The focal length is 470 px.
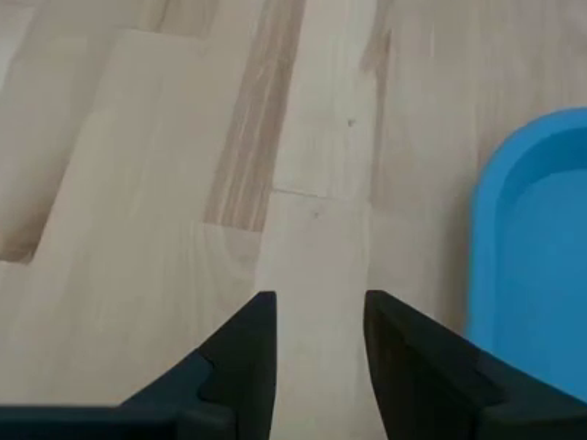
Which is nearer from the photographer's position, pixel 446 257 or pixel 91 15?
pixel 446 257

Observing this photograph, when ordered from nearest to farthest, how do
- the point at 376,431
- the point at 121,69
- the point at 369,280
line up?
the point at 376,431, the point at 369,280, the point at 121,69

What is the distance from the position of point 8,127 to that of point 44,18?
67mm

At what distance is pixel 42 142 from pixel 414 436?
207 millimetres

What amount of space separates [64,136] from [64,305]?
0.265ft

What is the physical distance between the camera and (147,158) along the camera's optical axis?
0.22m

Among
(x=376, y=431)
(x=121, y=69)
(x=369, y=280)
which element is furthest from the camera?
(x=121, y=69)

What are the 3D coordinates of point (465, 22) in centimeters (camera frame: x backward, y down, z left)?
(-25.8, -10.5, -9.2)

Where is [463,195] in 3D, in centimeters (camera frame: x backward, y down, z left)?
(-21.8, -1.1, -7.7)

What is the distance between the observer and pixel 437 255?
20.6 centimetres

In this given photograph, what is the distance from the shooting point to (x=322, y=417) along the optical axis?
17.9 cm

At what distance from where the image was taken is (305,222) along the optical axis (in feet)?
0.68

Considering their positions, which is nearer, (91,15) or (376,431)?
(376,431)

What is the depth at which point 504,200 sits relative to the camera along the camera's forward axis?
20.9 centimetres

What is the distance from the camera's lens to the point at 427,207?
0.705ft

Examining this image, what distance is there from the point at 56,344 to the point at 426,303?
0.15 metres

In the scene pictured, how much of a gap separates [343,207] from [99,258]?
0.11 metres

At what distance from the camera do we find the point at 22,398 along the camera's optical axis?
17.4 centimetres

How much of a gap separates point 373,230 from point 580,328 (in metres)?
0.09

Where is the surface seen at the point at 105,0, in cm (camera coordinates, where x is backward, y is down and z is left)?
(-25.0, -11.7, 10.1)

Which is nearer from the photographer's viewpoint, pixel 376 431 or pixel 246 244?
pixel 376 431

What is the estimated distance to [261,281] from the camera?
0.648 ft

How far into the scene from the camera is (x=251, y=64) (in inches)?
9.41
